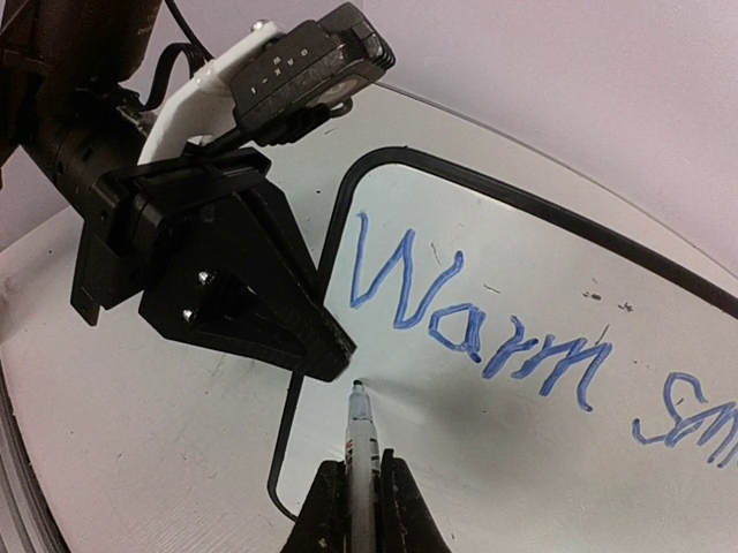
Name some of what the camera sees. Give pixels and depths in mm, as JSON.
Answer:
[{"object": "marker", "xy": [359, 421], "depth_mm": 114}, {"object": "whiteboard", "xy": [519, 248], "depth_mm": 117}]

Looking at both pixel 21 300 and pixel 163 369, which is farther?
pixel 21 300

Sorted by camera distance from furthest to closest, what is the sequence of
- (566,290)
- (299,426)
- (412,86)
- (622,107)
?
(412,86), (622,107), (299,426), (566,290)

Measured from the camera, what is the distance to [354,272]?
145 millimetres

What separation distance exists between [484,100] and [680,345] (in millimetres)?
598

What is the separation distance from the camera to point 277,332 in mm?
157

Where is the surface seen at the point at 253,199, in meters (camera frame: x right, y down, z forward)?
(-0.042, -0.032, 0.150)

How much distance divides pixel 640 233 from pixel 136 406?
0.568 m

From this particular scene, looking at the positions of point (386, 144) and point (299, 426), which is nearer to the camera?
point (299, 426)

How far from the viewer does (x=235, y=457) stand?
252 millimetres

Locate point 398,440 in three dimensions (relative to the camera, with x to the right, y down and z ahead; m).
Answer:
(0.016, 0.067, 0.157)

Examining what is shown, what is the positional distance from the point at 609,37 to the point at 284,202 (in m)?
0.513

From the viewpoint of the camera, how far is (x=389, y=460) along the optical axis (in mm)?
88

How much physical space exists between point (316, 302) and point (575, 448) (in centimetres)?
11.3

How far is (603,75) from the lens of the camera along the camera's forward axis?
1.390ft

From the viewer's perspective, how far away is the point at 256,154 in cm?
17.8

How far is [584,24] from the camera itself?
1.314ft

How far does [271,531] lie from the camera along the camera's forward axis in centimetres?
22.0
